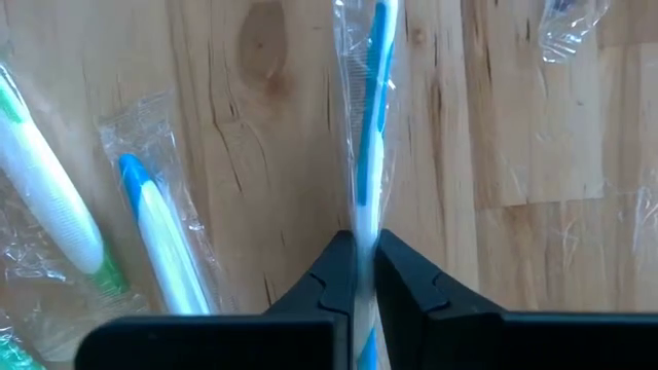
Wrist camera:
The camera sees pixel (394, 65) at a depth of 104 mm.
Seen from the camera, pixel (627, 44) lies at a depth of 104 mm.
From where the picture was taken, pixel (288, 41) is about 103 mm away.
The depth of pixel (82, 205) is 103 mm.
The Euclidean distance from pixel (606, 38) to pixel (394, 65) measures 67 mm.
